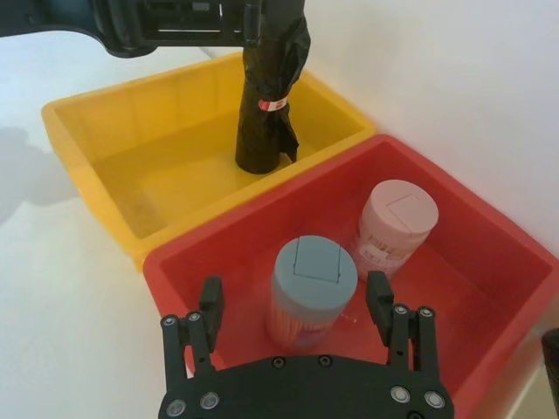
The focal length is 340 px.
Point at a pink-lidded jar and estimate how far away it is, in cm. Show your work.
Pixel: (400, 213)
Opposite edges: (360, 218), (418, 247)
Size in pixels = sqrt((418 - 360)^2 + (247 - 218)^2) = 65 px
Real size ≈ 4.4 cm
Distance from the camera = focal length * real size / size in pixels = 340 * 4.4 / 65 = 23.0 cm
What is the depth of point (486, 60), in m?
0.23
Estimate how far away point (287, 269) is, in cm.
19.7
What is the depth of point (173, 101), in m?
0.35
